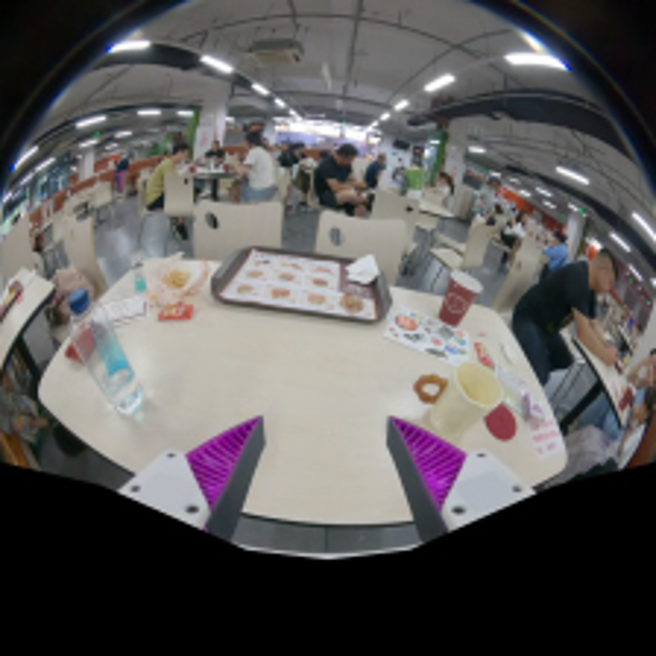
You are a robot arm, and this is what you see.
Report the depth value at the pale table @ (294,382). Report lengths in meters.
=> 0.406 m or so.
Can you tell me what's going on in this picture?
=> A gripper with purple-lined fingers reaches over a pale table holding a tray, cups, a bottle and food wrappers in a busy dining hall.
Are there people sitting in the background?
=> Yes, several people
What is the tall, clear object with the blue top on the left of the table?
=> A plastic bottle
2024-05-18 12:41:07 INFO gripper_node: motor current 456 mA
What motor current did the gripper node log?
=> The gripper node logged a motor current of 456 mA.
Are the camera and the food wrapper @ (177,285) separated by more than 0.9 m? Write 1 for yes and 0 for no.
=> 0
